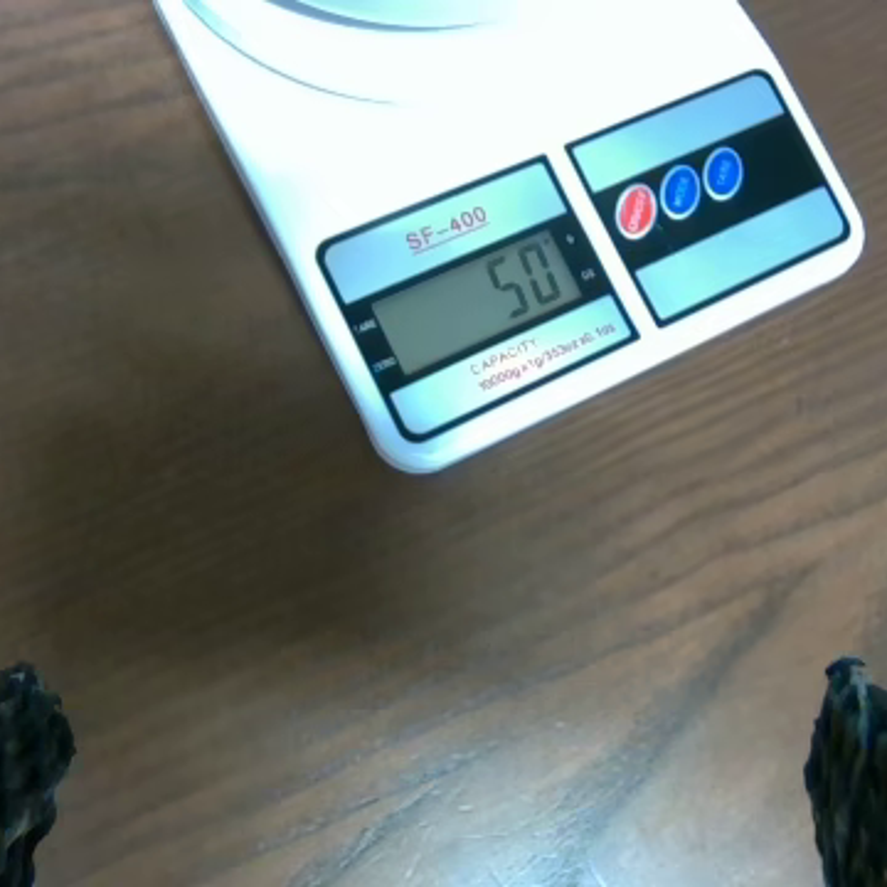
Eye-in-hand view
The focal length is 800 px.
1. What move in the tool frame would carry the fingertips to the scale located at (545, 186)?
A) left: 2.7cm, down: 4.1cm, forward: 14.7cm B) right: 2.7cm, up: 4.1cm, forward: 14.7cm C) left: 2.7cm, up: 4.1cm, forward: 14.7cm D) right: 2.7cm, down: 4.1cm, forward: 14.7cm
B
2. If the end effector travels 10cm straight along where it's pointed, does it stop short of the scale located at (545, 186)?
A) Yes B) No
A
